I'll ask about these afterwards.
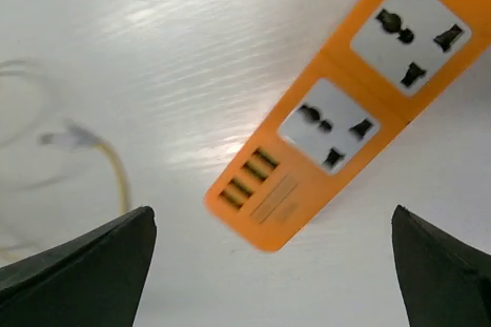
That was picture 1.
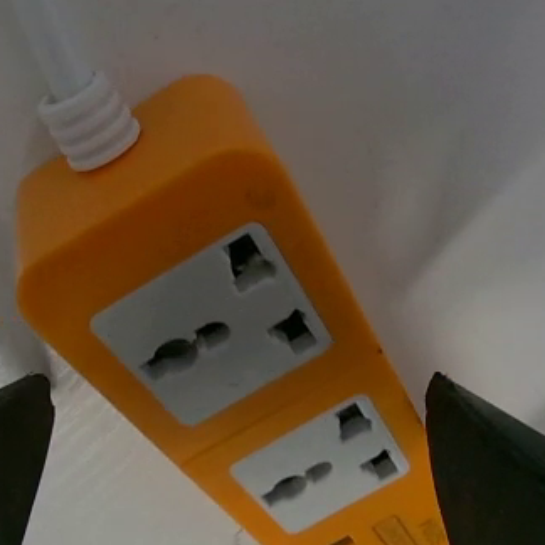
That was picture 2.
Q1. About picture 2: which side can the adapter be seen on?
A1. left

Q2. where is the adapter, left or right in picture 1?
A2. right

